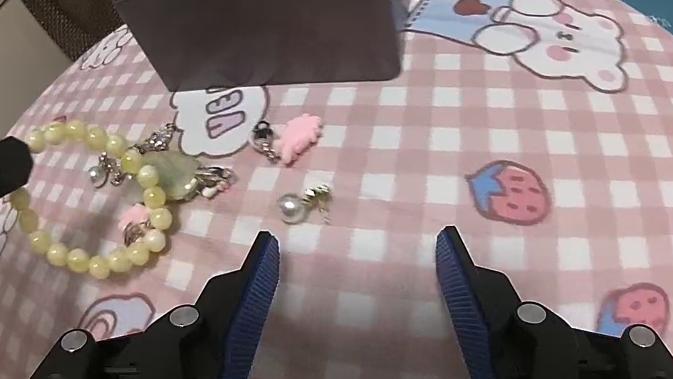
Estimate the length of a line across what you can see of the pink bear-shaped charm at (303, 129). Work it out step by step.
True size ~ 2.3 cm
Edges: (278, 153), (318, 117)
Size in the image = sqrt((318 - 278)**2 + (153 - 117)**2) = 54 px
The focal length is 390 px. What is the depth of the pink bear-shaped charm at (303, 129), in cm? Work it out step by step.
Depth = focal length * true size / size in the image = 390 * 2.3 / 54 = 16.6 cm
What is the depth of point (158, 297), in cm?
13.3
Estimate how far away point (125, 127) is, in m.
0.205
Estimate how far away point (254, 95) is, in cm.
19.5
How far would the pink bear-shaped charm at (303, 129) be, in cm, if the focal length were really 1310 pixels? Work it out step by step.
Depth = focal length * true size / size in the image = 1310 * 2.3 / 54 = 55.8 cm
